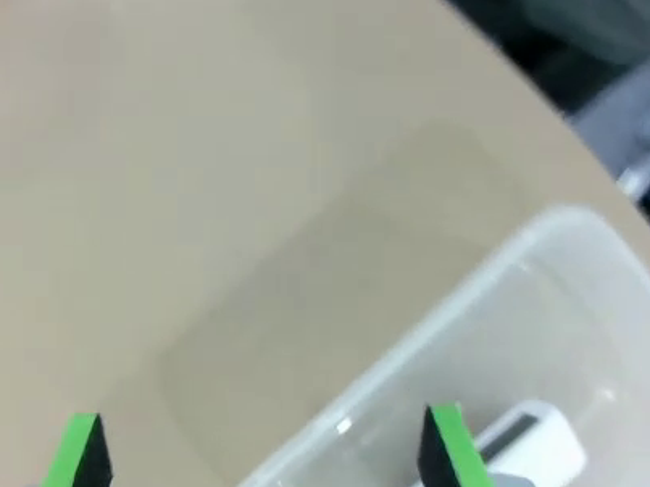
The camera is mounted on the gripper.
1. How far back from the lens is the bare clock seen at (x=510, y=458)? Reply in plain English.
Looks like 37.4 cm.
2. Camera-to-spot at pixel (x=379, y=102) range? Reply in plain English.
I'd estimate 48.4 cm.
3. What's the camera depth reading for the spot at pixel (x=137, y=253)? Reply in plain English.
Depth: 46.3 cm.
